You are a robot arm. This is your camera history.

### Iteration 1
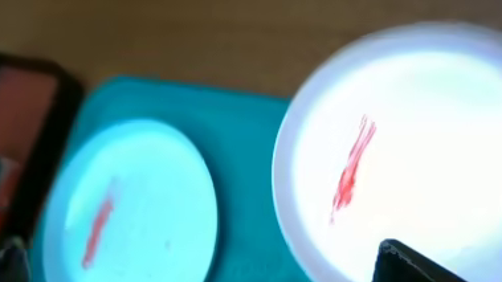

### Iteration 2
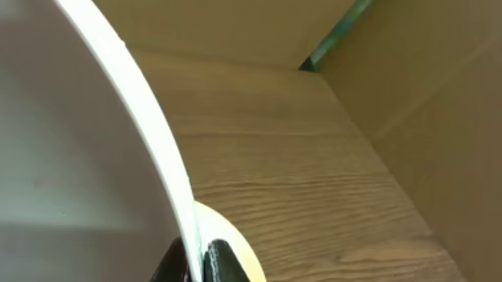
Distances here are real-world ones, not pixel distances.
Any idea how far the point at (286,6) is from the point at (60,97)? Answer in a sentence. The distance is about 68.7 cm.
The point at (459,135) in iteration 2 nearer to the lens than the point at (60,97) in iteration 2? No
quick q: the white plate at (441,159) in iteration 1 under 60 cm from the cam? Yes
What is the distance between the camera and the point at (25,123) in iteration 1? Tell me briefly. Looks like 49.9 cm.
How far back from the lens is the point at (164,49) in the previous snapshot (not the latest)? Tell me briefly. About 44.6 cm from the camera.
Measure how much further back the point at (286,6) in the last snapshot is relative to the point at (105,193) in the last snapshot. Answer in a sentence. That's about 63.3 cm.
